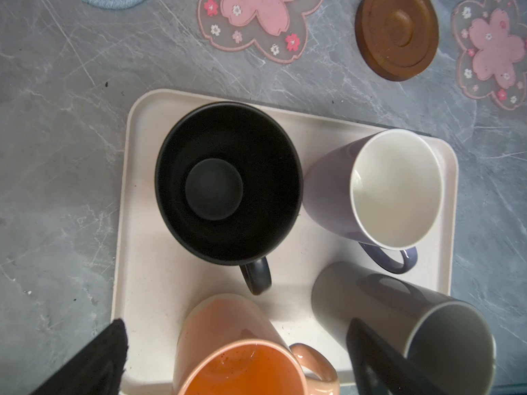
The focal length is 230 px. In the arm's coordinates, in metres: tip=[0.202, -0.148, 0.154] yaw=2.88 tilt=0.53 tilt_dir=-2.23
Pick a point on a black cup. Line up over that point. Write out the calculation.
Black cup: pixel (226, 185)
Where the gripper would land: (203, 258)
Offset right in the image ≈ 0.020 m
Offset up in the image ≈ 0.068 m
Image right, in the arm's axes = (cos(yaw), sin(yaw)) = (cos(2.88), sin(2.88)) = (-0.966, 0.259)
Image up, in the arm's axes = (-sin(yaw), cos(yaw)) = (-0.259, -0.966)
Move = offset right × image right + offset up × image up = 0.020 × (-0.966, 0.259) + 0.068 × (-0.259, -0.966) = (-0.037, -0.061) m
Target = tip + move = (0.202, -0.148) + (-0.037, -0.061) = (0.165, -0.209) m
Distance to move = √((-0.037)² + (-0.061)²) = 0.071 m
Lined up to begin with (within 0.02 m)? 0.071 ≥ 0.02, so no
